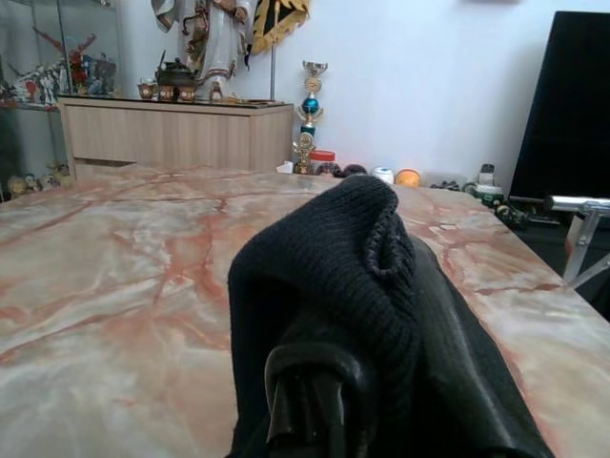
Operator: Of the spot at (101, 118) and the spot at (341, 190), which sits deeper in the scene?
Robot: spot at (101, 118)
Operator: I'd like the distance from the camera to the spot at (63, 222). I need it in m. Just the number.
Robot: 0.578
Operator: In this picture, how far from the camera is the spot at (476, 281), in m? Just the number.
Robot: 0.477
Operator: i need the depth for the spot at (259, 244)
I need it in m. Just the number.
Robot: 0.074
Operator: How far from the spot at (206, 48) is the spot at (63, 222), in m? Just the number.
Robot: 0.908
